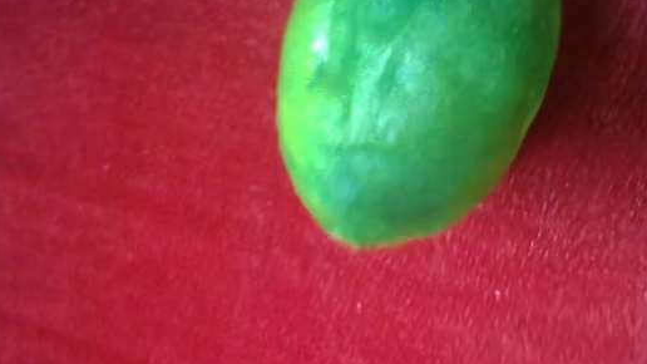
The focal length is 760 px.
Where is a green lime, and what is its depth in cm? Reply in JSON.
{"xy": [413, 82], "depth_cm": 14.4}
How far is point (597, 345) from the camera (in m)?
0.210
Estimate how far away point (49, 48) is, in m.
0.267
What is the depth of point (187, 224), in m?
0.261
